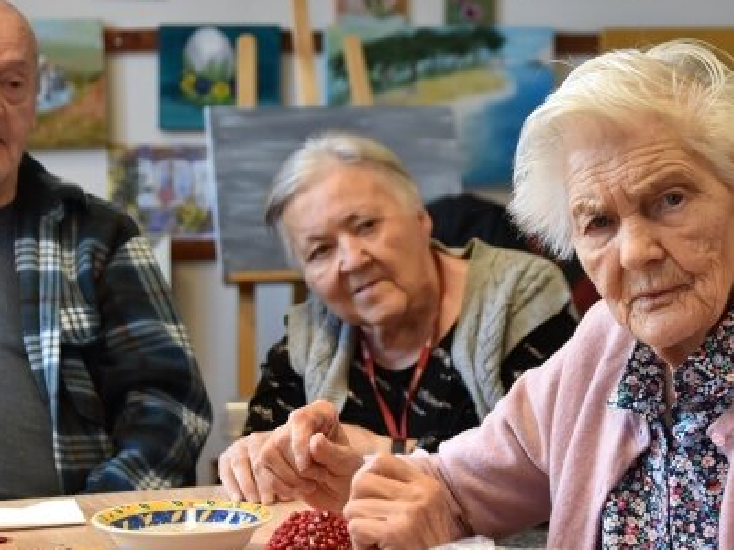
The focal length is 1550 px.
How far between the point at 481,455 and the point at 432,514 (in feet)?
0.72

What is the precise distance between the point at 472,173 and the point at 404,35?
460 millimetres

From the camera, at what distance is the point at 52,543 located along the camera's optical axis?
1.87 meters

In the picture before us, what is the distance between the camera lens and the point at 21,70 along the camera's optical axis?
281 cm

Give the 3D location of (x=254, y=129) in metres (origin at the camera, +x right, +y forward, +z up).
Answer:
(-0.31, 4.25, 0.40)

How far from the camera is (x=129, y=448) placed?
2.58 metres

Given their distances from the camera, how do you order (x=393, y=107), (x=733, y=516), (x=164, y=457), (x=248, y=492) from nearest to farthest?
(x=733, y=516)
(x=248, y=492)
(x=164, y=457)
(x=393, y=107)

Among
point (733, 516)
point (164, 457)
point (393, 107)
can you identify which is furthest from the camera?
point (393, 107)

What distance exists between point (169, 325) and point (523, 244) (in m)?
1.03

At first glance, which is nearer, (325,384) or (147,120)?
(325,384)

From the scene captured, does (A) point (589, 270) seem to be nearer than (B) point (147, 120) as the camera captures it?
Yes

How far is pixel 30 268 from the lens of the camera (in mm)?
2694

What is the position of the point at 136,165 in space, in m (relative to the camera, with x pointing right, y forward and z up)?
(-0.67, 4.54, 0.32)

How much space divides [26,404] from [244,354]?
157cm

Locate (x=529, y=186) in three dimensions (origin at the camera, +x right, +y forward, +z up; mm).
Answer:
(175, 1667, 96)

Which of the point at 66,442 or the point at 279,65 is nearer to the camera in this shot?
the point at 66,442

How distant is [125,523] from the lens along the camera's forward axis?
179cm

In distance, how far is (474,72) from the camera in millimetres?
4693

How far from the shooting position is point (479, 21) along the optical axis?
4681 millimetres

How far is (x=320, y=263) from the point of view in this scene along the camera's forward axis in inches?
110

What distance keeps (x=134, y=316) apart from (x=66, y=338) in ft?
0.41

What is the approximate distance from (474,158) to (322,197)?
196 cm

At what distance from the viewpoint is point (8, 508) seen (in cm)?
208
